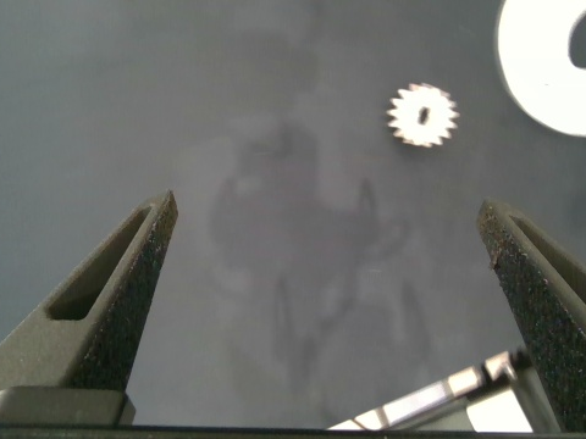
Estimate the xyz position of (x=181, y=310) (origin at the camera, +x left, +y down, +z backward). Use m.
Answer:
(0.093, 0.076, -0.330)

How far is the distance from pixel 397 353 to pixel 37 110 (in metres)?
0.348

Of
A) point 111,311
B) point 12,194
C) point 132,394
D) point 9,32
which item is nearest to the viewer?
point 111,311

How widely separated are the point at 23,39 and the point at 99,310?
29.1cm

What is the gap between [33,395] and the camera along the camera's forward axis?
6.1cm

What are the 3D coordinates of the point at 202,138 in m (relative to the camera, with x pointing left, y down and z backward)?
(0.069, -0.062, -0.300)

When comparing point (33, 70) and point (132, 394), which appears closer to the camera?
point (33, 70)

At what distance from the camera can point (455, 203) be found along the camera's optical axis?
32.1 cm

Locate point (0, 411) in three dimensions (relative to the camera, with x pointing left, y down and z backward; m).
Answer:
(0.044, 0.029, -0.059)

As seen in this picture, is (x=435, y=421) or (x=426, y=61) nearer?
(x=426, y=61)

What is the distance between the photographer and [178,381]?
34.4cm

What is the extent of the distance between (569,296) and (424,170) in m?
0.242

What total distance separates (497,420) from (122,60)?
47.5cm

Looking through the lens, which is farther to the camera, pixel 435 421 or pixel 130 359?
pixel 435 421

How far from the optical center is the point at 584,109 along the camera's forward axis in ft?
0.994

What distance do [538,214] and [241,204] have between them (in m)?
0.246

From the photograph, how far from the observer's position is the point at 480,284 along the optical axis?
1.108ft

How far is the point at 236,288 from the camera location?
1.077 feet

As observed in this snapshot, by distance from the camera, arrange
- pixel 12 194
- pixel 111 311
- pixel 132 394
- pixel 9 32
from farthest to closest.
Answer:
1. pixel 132 394
2. pixel 12 194
3. pixel 9 32
4. pixel 111 311

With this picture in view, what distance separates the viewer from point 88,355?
0.072 metres

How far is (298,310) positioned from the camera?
13.20 inches

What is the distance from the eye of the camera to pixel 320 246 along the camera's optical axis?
1.063 ft

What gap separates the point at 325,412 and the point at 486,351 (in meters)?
0.154
